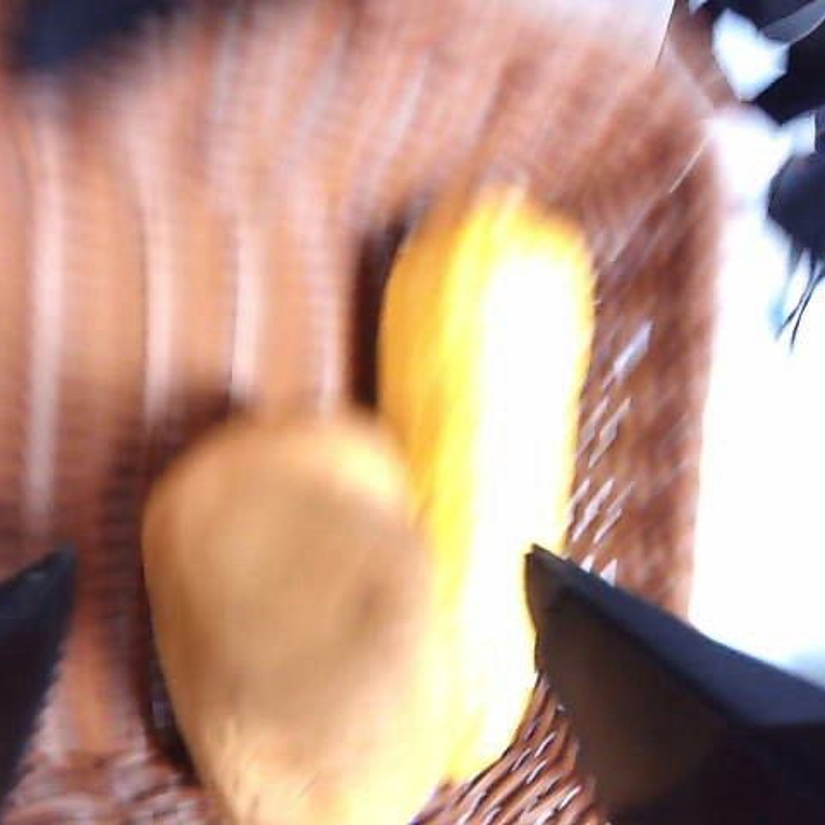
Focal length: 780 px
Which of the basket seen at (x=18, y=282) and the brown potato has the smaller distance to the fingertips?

The brown potato

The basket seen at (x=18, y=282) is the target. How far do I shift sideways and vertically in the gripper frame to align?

Left: 0.066 m; up: 0.036 m

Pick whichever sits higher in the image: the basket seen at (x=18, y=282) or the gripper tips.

The basket seen at (x=18, y=282)

